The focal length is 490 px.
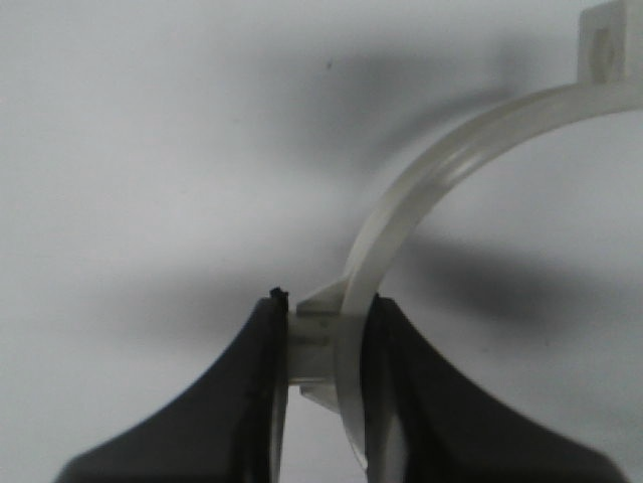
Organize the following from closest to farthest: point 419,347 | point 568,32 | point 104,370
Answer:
1. point 419,347
2. point 568,32
3. point 104,370

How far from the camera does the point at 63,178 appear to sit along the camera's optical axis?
0.16 meters

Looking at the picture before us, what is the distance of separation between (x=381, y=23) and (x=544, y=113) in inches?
2.63

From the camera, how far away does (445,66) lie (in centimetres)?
15.4

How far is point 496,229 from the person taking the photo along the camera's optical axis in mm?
165

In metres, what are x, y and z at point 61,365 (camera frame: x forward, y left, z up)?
(0.173, 0.091, -0.051)

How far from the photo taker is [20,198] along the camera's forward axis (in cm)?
16.2

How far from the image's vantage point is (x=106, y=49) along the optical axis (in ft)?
0.50

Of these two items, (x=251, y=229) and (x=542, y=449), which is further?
(x=251, y=229)

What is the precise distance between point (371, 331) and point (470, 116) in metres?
0.08

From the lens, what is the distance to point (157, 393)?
0.18 metres

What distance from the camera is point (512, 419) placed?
0.07 meters

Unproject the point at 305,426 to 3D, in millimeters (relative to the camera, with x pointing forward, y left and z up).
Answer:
(179, 6, -75)

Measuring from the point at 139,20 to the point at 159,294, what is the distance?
0.288 feet

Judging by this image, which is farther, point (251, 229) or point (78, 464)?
point (251, 229)

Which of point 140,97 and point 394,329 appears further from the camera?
point 140,97

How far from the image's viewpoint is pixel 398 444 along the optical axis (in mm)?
78

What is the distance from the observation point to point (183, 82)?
155 mm

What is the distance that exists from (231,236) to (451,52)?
9.2cm

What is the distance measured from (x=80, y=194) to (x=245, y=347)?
0.318 feet

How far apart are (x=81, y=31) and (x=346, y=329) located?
4.72 inches

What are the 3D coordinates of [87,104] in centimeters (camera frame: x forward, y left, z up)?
(15.6, 7.4, 3.6)

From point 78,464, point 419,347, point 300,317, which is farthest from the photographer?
point 300,317
